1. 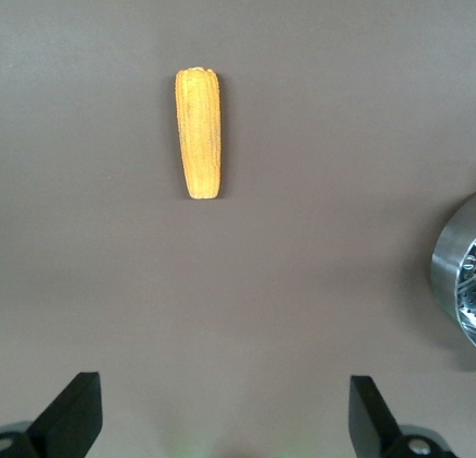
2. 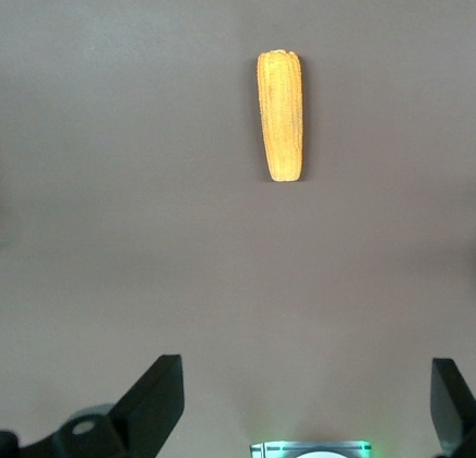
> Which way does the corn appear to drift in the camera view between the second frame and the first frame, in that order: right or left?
Left
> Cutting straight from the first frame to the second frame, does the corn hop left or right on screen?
Right
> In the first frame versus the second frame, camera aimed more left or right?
Right
